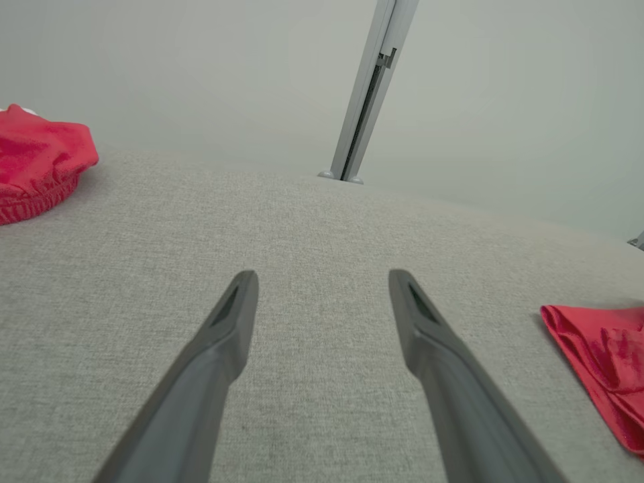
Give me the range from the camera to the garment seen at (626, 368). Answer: Roughly 19.6cm from the viewpoint.
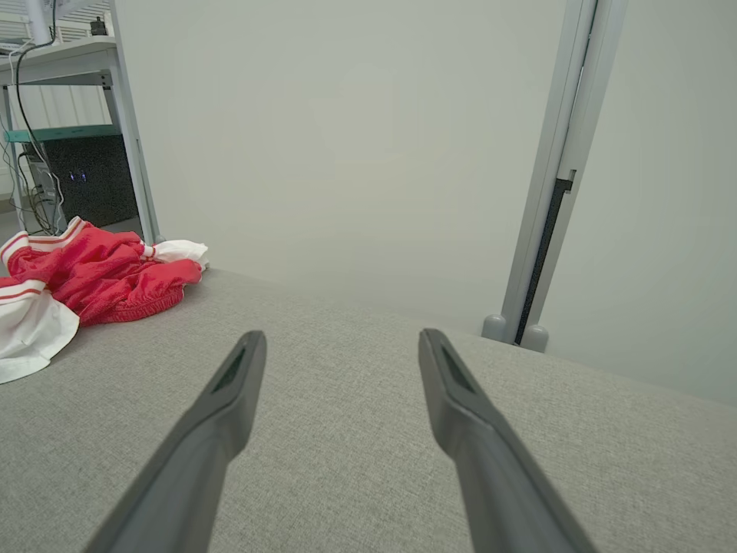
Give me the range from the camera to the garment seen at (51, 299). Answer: Roughly 32.9cm from the viewpoint.
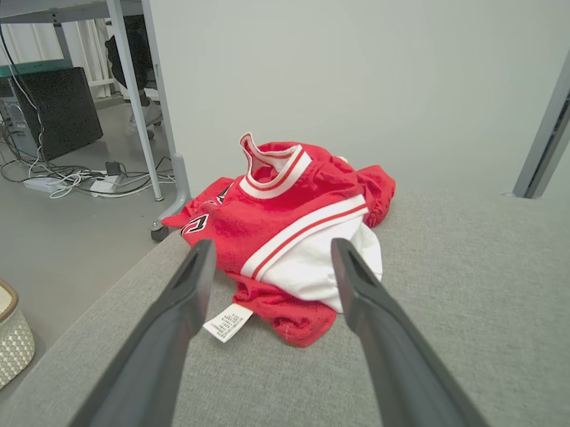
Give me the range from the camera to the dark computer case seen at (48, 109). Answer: Roughly 163.6cm from the viewpoint.
